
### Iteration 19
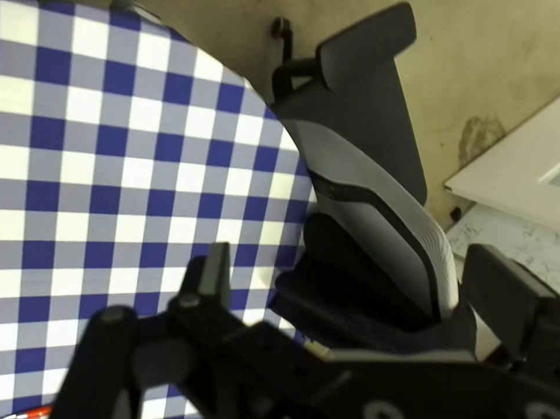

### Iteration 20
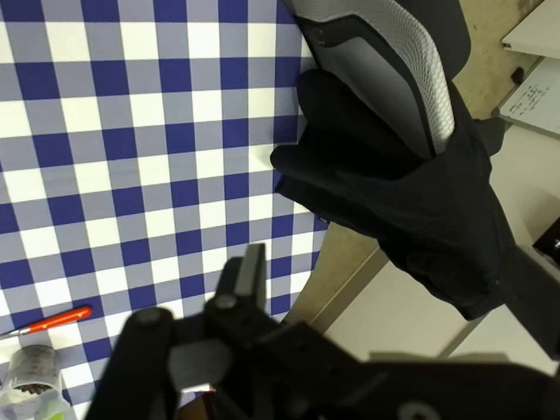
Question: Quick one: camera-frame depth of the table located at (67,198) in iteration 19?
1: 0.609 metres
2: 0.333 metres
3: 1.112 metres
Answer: 1: 0.609 metres

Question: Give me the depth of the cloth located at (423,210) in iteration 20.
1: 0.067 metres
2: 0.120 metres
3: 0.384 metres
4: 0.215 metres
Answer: 3: 0.384 metres

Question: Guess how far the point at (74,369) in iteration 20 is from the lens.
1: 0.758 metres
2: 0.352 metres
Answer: 1: 0.758 metres

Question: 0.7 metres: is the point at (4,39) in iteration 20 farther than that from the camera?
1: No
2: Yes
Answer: 1: No

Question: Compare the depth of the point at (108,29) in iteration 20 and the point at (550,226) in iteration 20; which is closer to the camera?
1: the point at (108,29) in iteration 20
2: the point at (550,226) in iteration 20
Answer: 1: the point at (108,29) in iteration 20

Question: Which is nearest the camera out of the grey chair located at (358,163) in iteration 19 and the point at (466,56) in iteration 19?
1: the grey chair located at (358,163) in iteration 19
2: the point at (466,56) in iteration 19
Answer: 1: the grey chair located at (358,163) in iteration 19

